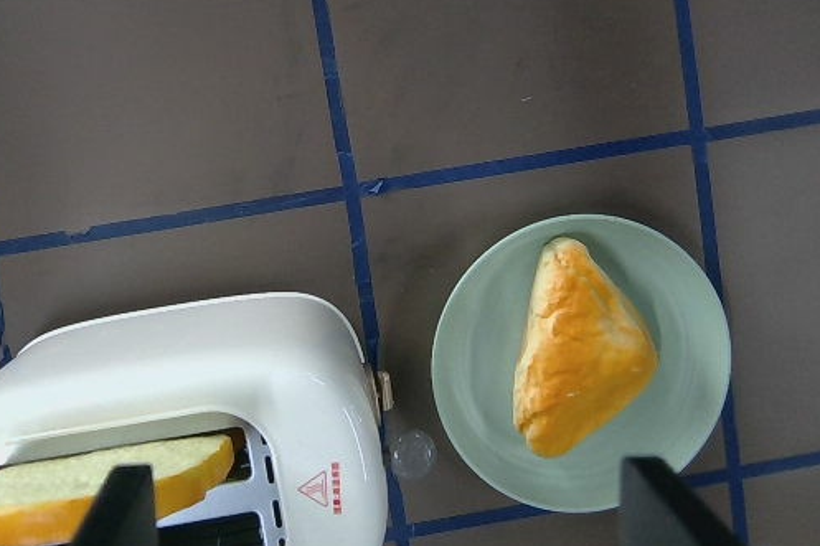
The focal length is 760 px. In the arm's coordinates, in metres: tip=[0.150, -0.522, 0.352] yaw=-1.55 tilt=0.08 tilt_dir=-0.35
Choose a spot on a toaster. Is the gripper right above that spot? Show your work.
Toaster: pixel (264, 368)
Where the gripper would land: (330, 276)
Gap right in the image ≈ -0.036 m
Gap up in the image ≈ -0.024 m
Image right, in the arm's axes = (cos(yaw), sin(yaw)) = (cos(-1.55), sin(-1.55)) = (0.021, -1.000)
Image up, in the arm's axes = (-sin(yaw), cos(yaw)) = (1.000, 0.021)
Move = gap right * image right + gap up * image up = -0.036 * (0.021, -1.000) + (-0.024) * (1.000, 0.021) = (-0.025, 0.035) m
New position = tip + move = (0.150, -0.522) + (-0.025, 0.035) = (0.125, -0.487) m
Distance to move = sqrt((-0.025)^2 + 0.035^2) = 0.043 m
Lined up (within 0.02 m)? 0.043 >= 0.02, so no
